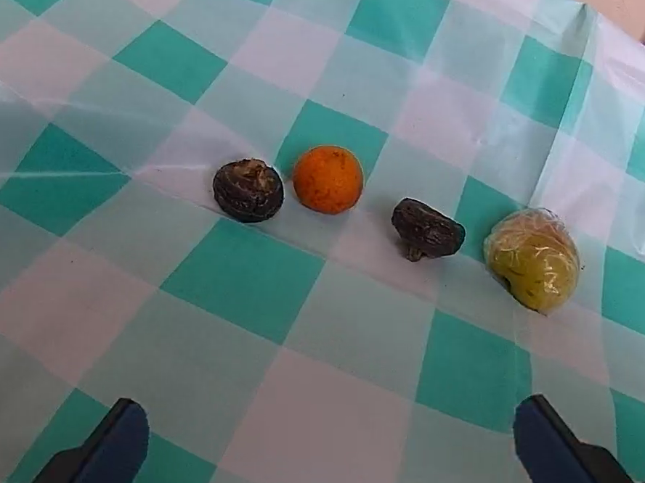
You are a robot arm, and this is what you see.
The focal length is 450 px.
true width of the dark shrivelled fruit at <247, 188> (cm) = 3.5
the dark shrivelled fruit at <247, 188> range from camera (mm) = 216
